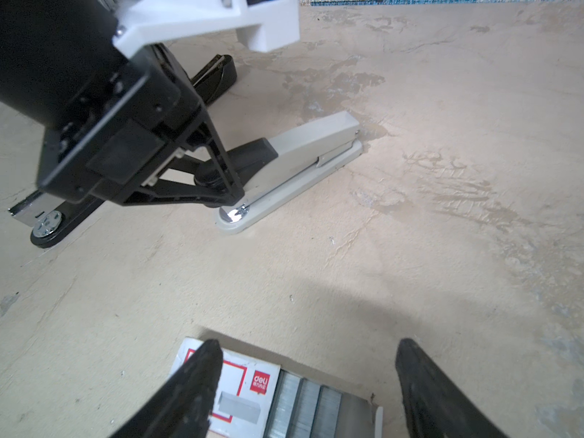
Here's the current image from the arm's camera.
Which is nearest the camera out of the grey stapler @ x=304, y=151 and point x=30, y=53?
point x=30, y=53
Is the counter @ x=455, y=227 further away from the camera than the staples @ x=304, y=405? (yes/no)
Yes
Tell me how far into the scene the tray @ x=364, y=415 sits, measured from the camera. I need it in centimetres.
About 14.1cm.
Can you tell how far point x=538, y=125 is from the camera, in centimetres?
Point x=538, y=125 sits about 21.1cm away.
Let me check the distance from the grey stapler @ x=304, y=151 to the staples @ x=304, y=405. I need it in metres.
Around 0.166m.
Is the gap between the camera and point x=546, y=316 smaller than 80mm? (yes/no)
No
